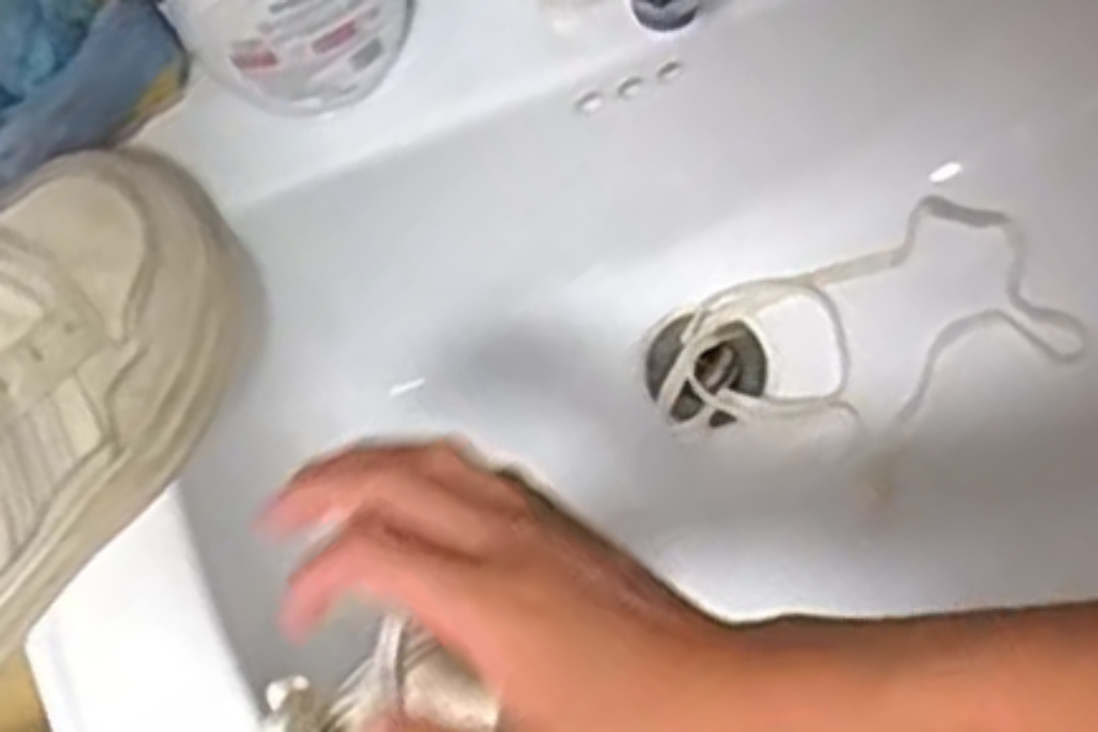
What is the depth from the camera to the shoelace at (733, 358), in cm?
76.5
